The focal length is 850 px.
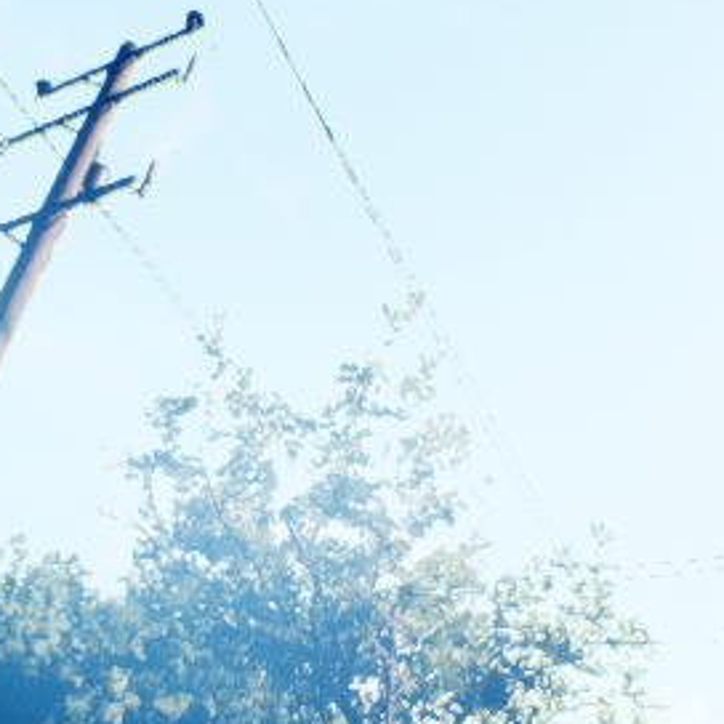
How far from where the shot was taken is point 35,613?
56.6 meters

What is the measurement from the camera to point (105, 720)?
1786 inches

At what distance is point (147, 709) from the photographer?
50.3 metres

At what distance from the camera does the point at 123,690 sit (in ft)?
160

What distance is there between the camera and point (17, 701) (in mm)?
53989
